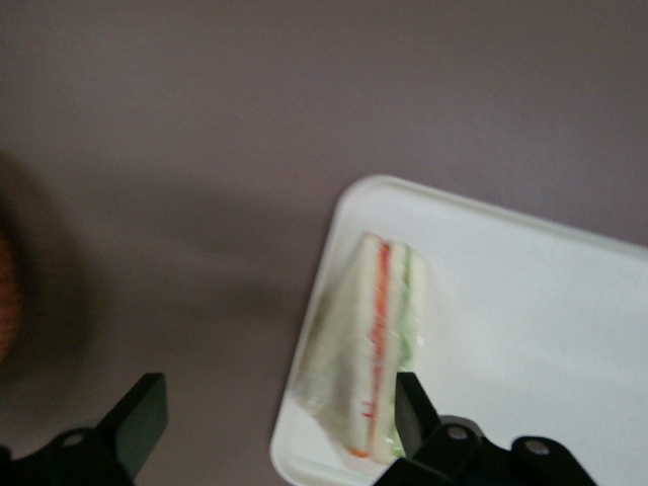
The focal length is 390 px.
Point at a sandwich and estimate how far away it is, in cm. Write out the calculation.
Pixel: (369, 339)
Opposite edges: (342, 447), (375, 235)
Span in the image = √((375 - 342)² + (447 - 235)²) = 215 px
Real span ≈ 16.7 cm
Depth = focal length × real span / span in the image = 390 × 16.7 / 215 = 30.3 cm
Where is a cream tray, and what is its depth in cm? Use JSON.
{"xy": [527, 294], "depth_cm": 30.5}
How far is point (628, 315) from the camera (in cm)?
30.3
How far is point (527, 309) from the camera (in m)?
0.307
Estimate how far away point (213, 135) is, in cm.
30.2
